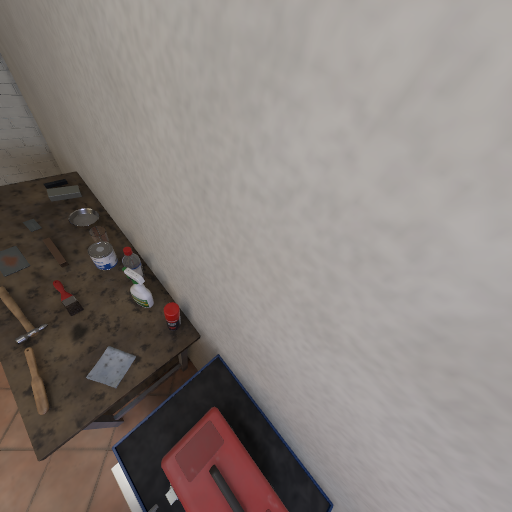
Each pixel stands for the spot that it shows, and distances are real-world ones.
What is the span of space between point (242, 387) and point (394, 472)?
62.8 cm

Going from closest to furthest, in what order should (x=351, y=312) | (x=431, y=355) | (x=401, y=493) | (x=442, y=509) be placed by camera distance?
1. (x=431, y=355)
2. (x=351, y=312)
3. (x=442, y=509)
4. (x=401, y=493)

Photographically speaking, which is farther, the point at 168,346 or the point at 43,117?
the point at 43,117

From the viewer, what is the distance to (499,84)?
0.14 metres

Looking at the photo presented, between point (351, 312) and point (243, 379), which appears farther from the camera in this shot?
point (243, 379)

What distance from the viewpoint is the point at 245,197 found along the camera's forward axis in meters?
0.36

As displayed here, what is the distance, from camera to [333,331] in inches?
14.10

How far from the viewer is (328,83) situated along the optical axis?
0.20 meters

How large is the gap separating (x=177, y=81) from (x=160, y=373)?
1675 millimetres

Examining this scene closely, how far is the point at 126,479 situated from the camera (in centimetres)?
72.8

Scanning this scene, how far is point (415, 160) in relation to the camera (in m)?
0.18

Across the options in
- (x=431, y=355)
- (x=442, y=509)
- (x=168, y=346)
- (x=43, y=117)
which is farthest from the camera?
(x=43, y=117)

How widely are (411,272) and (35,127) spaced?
119.49 inches

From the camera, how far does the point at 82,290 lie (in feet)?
3.53

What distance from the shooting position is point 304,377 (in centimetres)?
50.4

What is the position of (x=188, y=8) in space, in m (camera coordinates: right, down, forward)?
(-0.086, -0.316, 0.275)

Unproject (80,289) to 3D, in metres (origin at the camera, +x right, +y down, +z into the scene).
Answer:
(-0.878, 0.168, 1.076)

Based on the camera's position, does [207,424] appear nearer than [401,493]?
No

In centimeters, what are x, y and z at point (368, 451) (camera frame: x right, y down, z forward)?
(23.6, 41.0, 45.1)

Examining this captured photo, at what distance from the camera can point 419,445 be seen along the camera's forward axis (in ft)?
1.10

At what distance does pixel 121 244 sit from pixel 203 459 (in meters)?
1.13

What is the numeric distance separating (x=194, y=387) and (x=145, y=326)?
0.38 metres

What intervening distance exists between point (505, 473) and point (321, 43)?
0.51 meters
